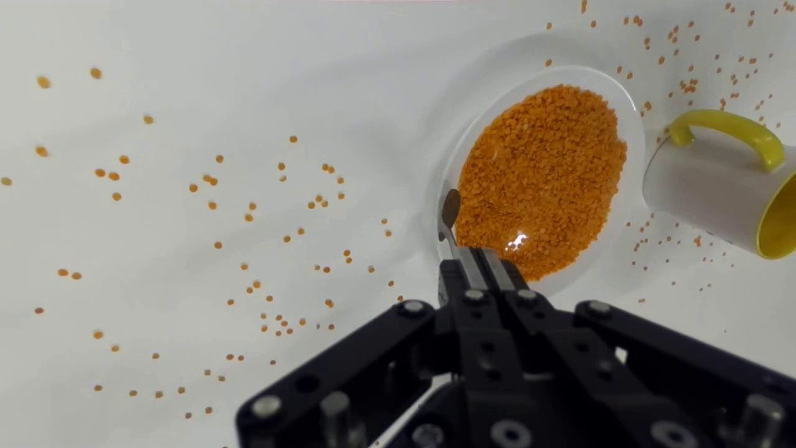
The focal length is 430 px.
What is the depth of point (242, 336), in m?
0.290
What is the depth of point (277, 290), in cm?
28.6
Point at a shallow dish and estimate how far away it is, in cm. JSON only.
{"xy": [633, 172], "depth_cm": 33.6}
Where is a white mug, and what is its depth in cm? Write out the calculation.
Location: (708, 180)
Opposite edges: (710, 233), (759, 124)
Apparent size = √((759 - 710)² + (233 - 124)²) = 120 px
True size ≈ 8.8 cm
Depth = focal length · true size / apparent size = 430 · 8.8 / 120 = 31.5 cm
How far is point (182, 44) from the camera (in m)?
0.213
